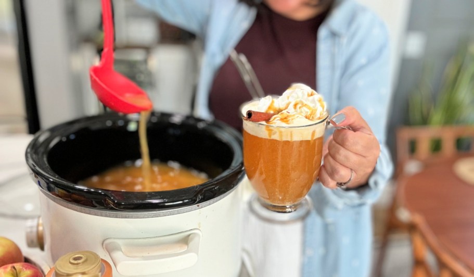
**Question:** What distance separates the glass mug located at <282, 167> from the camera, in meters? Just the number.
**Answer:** 0.683

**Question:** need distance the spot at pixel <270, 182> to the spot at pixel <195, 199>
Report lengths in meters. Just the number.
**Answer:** 0.087

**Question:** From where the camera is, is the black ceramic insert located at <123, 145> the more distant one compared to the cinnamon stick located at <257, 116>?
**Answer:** yes

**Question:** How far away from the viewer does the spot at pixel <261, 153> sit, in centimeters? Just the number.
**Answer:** 68.4

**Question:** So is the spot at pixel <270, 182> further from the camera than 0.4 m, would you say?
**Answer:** yes

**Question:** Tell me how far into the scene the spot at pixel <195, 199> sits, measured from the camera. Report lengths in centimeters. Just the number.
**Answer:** 67.9

